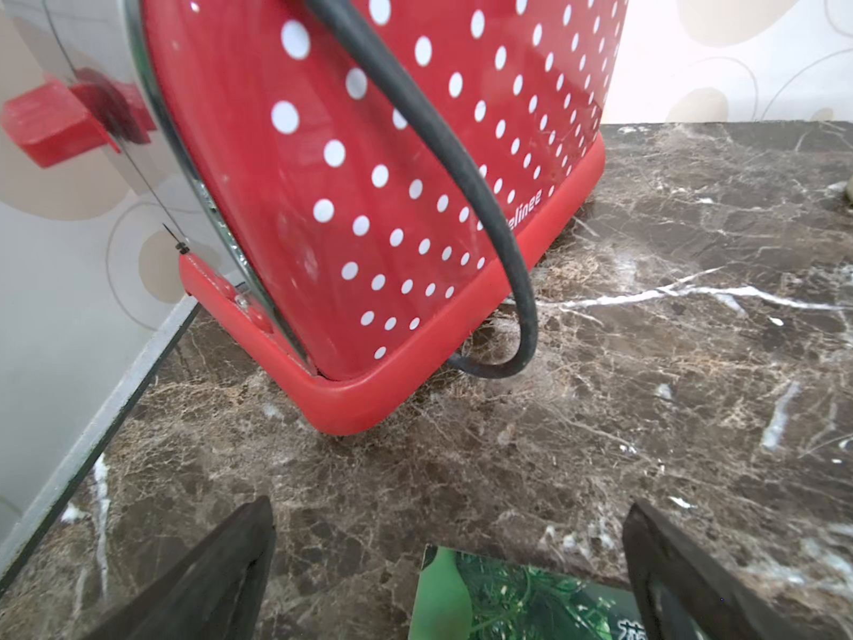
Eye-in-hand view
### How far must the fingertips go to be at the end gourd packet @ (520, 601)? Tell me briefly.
69 millimeters.

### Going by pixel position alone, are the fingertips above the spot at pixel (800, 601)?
Yes.

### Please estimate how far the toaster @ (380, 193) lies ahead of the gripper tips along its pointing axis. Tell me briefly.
I'd say 55 millimeters.

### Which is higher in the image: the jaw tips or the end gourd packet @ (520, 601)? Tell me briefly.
In the image, the jaw tips appear higher than the end gourd packet @ (520, 601).

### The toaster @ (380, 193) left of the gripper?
Yes.

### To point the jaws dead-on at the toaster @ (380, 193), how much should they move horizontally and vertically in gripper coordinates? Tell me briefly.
Shift 20 millimeters left and 70 millimeters up.

